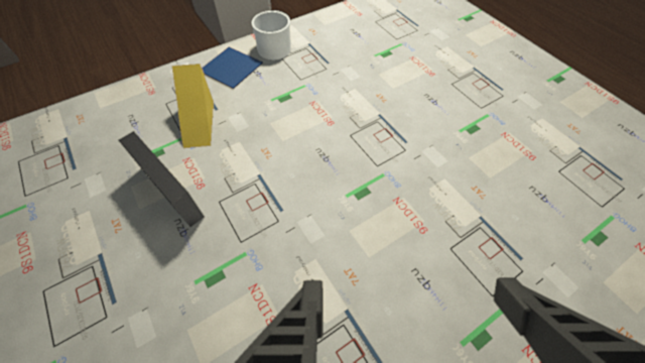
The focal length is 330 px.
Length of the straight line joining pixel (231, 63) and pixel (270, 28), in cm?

10.5

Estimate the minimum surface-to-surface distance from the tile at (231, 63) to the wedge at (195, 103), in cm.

4.1

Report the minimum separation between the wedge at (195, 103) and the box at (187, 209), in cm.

4.2

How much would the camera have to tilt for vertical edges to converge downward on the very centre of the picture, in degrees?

32

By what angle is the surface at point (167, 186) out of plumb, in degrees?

90

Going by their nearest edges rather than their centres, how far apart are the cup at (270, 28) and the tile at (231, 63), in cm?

1.3

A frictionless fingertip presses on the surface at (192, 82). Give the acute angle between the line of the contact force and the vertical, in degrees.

38

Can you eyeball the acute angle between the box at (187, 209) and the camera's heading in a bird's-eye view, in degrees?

46

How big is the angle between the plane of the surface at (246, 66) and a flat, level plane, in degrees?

0

